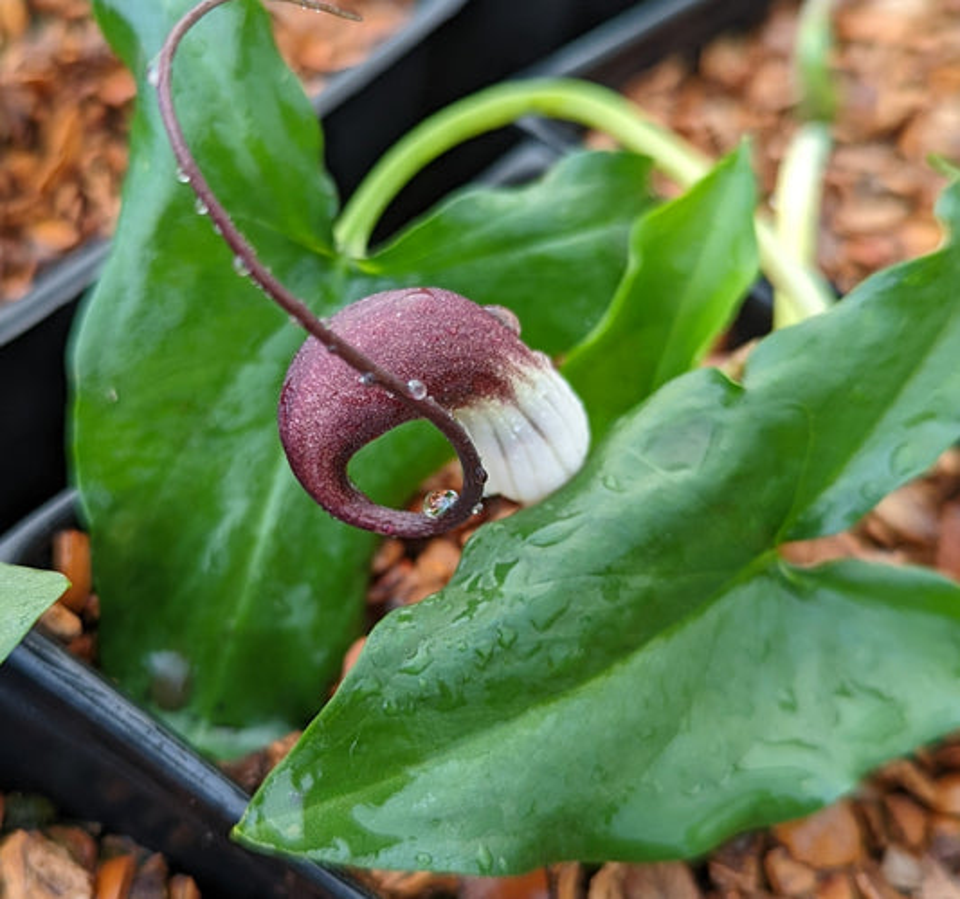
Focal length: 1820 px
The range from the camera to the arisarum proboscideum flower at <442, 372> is 6.5 inches.
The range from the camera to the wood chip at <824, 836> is 7.5 inches.
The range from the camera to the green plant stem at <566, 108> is 9.3 inches.
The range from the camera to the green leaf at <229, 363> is 7.6 inches.
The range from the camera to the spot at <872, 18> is 11.2 inches.
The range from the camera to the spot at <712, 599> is 6.7 inches.
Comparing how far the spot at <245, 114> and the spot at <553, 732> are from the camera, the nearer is the spot at <553, 732>.
